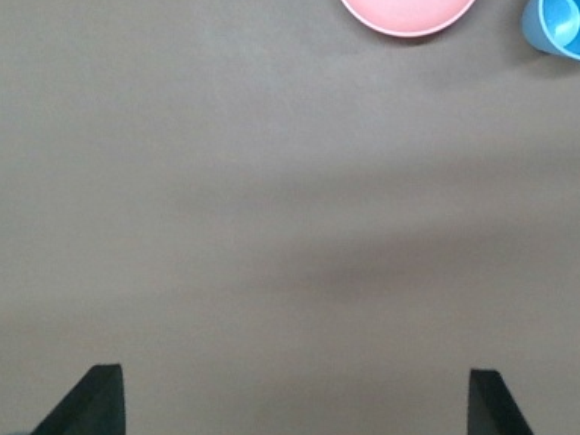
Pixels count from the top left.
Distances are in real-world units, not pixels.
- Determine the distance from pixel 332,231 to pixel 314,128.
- roughly 10.3 cm
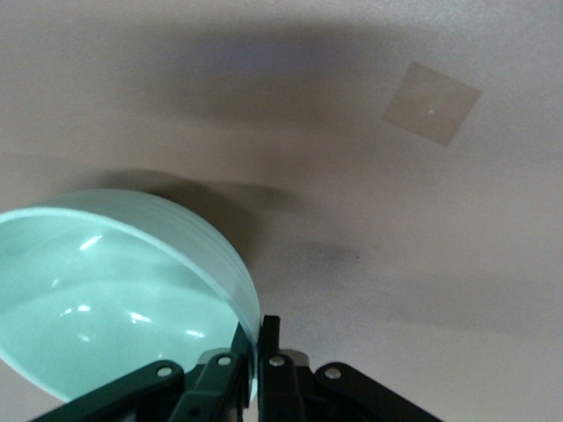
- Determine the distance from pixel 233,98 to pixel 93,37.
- roughly 6.2 cm
